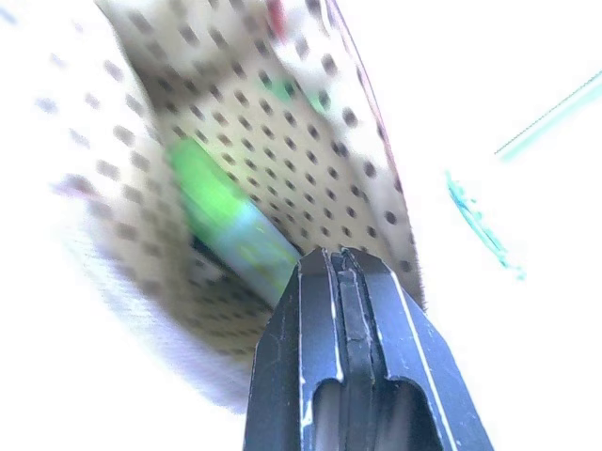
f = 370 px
If I'm looking through this camera, how far away is the spot at pixel (424,381)? Measure in cm. Roughly is fine. Leave out the unit.
6
camera to the spot at pixel (414,349) distance pls
Measure in cm. Roughly is fine. Leave out the unit.
6
What's the depth to the spot at pixel (273,349)? Measure in cm. Roughly is fine. Leave out the unit.
6
Give me the range from the camera to the spot at pixel (341,329). Measure in cm. Roughly is fine. Leave out the unit.
7
Depth reading at the spot at pixel (275,317)? Measure in cm. Roughly is fine. Leave out the unit.
7
depth from camera for the spot at pixel (319,342)
Measure in cm. Roughly is fine. Leave out the unit.
6
